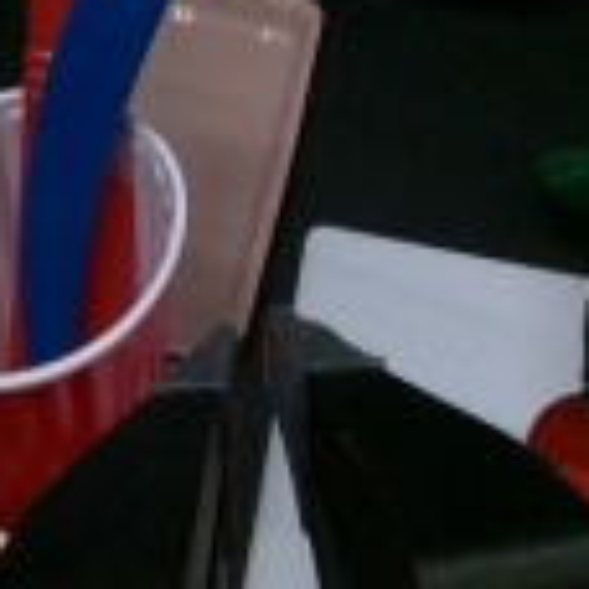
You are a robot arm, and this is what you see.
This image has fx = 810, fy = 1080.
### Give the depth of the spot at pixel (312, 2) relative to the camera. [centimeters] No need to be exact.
45 centimeters

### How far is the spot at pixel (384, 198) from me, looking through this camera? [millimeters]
385 millimeters

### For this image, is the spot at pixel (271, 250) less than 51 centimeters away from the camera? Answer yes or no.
Yes

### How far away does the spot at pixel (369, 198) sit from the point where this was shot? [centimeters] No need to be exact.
38 centimeters

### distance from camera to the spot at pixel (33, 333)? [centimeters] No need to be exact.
24 centimeters

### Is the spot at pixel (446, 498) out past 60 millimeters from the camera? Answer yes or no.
Yes

